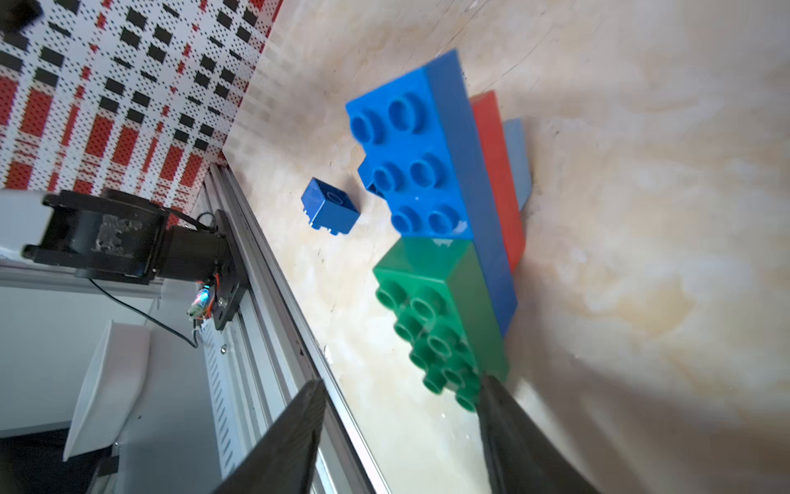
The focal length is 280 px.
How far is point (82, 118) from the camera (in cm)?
46.1
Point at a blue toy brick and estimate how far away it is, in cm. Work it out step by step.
Location: (330, 210)
Endpoints: (301, 197), (355, 221)
Size in the image = sqrt((355 - 301)^2 + (221 - 197)^2) = 59 px
Real size: about 4.3 cm
Distance = focal length * real size / size in the image = 280 * 4.3 / 59 = 20.4 cm
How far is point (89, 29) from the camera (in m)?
0.43
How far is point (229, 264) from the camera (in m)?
0.34
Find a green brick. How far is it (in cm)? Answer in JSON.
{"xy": [429, 275], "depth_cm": 8.3}
